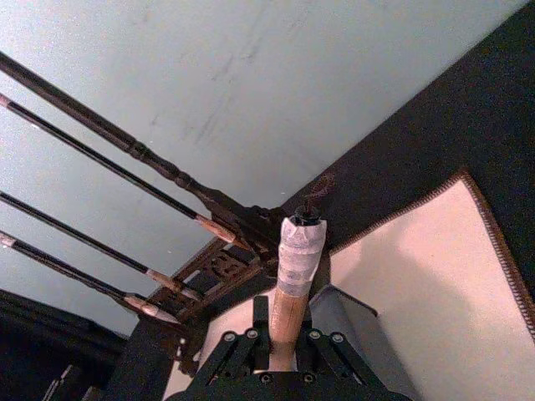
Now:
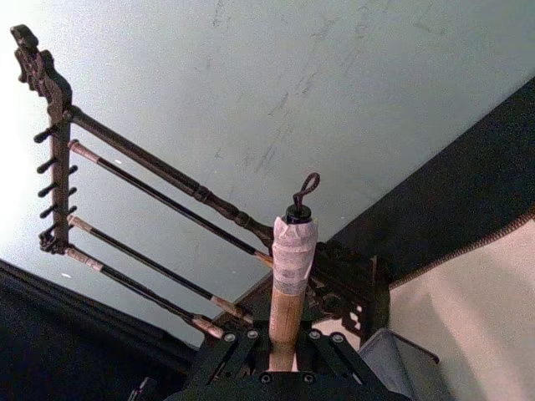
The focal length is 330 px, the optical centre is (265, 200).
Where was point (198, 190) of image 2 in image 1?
[134, 146]
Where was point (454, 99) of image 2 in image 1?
[392, 75]
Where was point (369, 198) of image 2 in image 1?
[309, 173]
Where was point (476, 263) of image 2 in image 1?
[411, 223]
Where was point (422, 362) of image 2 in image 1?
[364, 315]
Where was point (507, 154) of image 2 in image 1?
[438, 126]
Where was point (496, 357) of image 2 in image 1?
[429, 303]
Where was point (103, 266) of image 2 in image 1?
[15, 240]
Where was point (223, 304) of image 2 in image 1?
[160, 278]
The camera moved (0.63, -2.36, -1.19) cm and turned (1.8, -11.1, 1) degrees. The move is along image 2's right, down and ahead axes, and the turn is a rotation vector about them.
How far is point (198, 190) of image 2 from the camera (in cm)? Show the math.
Same point in image 1: (134, 146)
Lens distortion: small
Corrected for the turn = (134, 146) rotated by (-1.8, 11.1, -1) degrees = (203, 161)
Shift in y = 161 - 190 = -29 px
Pixels from centre = 161 - 200 = -39 px
Depth = (focal length * move down - pixels from centre * move ahead) / shift = (330 * (-2.36) - (-39) * (-1.19)) / (-29) = (-778.8 - 46.41) / (-29) = -825.21 / (-29) = 28.5 cm
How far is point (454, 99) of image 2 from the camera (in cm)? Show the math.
Same point in image 1: (392, 75)
Lens distortion: small
Corrected for the turn = (392, 75) rotated by (-1.8, 11.1, -1) degrees = (468, 72)
Shift in y = 72 - 99 = -27 px
Pixels from centre = 72 - 200 = -128 px
Depth = (focal length * move down - pixels from centre * move ahead) / shift = (330 * (-2.36) - (-128) * (-1.19)) / (-27) = (-778.8 - 152.32) / (-27) = -931.12 / (-27) = 34.5 cm
